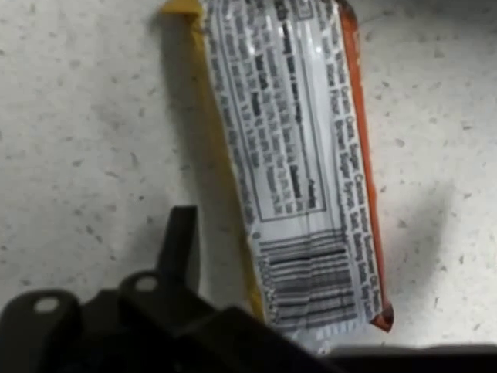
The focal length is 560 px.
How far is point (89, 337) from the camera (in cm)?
10.5
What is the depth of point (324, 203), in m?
0.15
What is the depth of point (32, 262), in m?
0.18
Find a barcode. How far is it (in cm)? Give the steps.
Position in the image: (305, 258)
Opposite edges: (273, 288), (351, 273)
Size in pixels = √((351 − 273)² + (288 − 273)²) = 79 px
Actual size ≈ 2.3 cm
Depth = focal length × actual size ÷ size in pixels = 560 × 2.3 ÷ 79 = 16.3 cm
